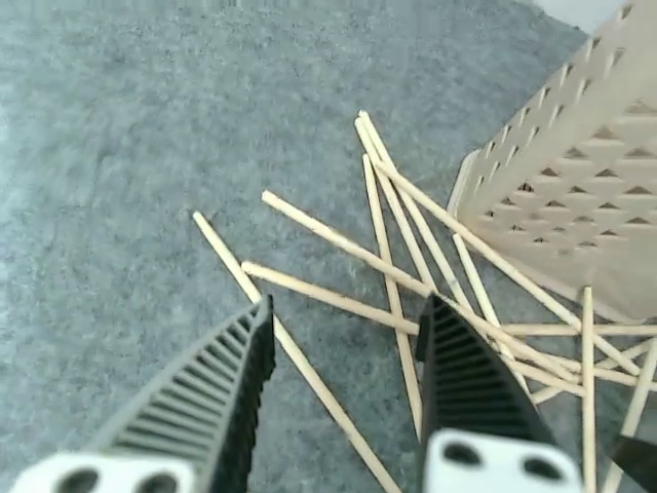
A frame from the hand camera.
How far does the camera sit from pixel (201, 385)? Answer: 9.4 centimetres.
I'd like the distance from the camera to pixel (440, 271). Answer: 24.4 centimetres.
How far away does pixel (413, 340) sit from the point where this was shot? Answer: 23.0 centimetres.
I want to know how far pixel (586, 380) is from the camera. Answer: 23.7 centimetres.
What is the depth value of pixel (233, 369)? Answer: 10.0 centimetres.
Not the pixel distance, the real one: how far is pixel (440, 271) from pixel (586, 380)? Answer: 9.1 centimetres.
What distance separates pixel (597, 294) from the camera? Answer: 25.3 centimetres.
